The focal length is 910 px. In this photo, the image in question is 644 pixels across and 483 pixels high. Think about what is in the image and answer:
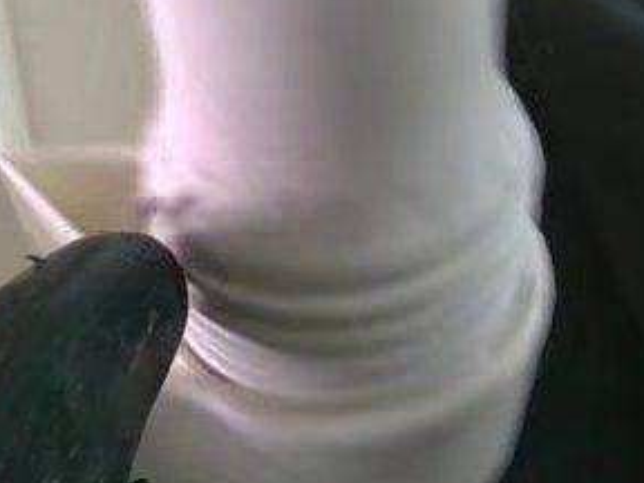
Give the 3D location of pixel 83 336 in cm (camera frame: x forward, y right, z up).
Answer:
(7.8, -2.0, -0.8)

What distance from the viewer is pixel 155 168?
103 mm

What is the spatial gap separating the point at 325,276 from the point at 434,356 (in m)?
0.02

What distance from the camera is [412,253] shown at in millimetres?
102

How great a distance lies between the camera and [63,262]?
87 millimetres

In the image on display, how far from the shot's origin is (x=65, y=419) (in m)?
0.07

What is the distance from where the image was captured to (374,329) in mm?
105

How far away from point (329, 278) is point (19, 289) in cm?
3.2

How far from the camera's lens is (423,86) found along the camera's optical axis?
9.0 centimetres

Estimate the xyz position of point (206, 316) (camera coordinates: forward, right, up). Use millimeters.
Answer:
(106, -13, -8)

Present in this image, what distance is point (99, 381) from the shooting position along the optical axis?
3.05 inches

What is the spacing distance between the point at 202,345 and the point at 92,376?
0.03 m

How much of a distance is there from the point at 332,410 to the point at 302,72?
0.04m

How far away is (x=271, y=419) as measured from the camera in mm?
113

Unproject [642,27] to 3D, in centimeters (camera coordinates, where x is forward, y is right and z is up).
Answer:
(26.2, 9.6, 6.4)

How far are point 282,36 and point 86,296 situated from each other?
0.03 metres

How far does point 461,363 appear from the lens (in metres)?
0.12

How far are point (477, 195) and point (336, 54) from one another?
2.8 centimetres
